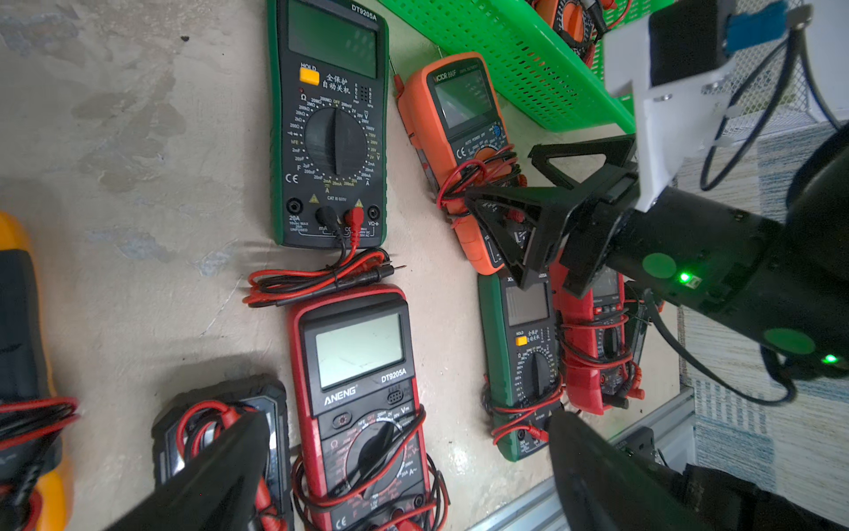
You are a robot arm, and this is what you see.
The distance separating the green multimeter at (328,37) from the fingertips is 8.9 inches.
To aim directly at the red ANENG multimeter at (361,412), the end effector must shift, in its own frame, down.
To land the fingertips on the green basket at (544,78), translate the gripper 4.8 inches to the right, 4.0 inches up and 9.8 inches forward.
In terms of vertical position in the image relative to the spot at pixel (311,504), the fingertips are further up.
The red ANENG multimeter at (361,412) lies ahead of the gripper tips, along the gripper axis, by 2.8 inches.
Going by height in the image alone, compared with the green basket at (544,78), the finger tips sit lower.
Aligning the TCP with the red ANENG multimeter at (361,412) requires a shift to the left.
